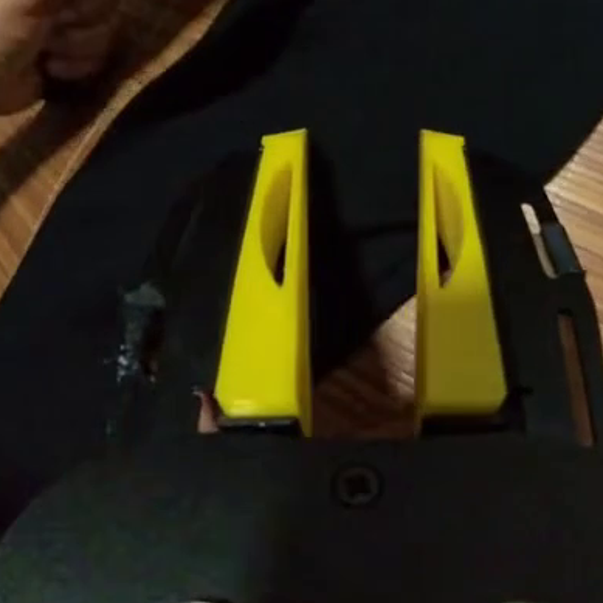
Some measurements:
[INFO] range the surface at 330,141 to the surface at 357,379 (centimetres): 10
[INFO] closest to lens, the surface at 330,141 or the surface at 79,78: surface at 330,141
[INFO] the surface at 510,50 z distance from camera (centimetres): 15
